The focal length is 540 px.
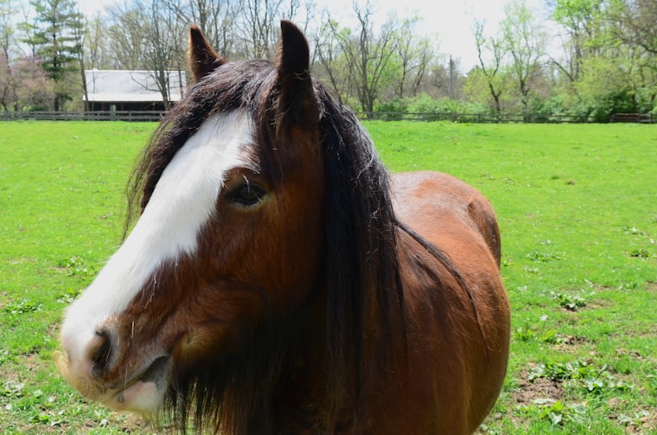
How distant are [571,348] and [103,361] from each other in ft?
20.3

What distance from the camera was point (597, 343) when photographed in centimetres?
651

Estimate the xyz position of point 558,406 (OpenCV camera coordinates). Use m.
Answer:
(2.05, 1.70, 4.89)

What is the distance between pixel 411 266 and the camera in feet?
7.79

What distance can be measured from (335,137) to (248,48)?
4.49 ft

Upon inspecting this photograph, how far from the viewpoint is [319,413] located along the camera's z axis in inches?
78.1

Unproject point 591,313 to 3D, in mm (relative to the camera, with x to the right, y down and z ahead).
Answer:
(3608, 1322, 7565)

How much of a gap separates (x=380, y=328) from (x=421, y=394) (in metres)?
0.34

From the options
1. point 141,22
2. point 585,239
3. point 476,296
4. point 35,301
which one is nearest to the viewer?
point 476,296

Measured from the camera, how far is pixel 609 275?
371 inches

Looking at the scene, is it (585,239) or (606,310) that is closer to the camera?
(606,310)

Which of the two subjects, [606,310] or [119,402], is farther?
[606,310]

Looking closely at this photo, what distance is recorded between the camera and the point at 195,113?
1794 millimetres

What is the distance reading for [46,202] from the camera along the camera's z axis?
47.6 feet

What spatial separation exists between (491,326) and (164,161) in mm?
2100

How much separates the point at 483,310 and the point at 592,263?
8239mm

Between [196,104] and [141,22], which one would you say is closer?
[196,104]

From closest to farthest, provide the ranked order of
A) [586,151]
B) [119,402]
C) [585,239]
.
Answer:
[119,402], [585,239], [586,151]

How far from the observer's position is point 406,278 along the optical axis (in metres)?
2.27

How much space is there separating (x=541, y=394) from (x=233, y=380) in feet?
14.6

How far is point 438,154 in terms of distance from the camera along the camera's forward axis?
71.2 feet

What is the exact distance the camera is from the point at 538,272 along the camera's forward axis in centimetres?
955

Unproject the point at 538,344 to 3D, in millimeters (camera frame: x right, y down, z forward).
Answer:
(2471, 1504, 6469)
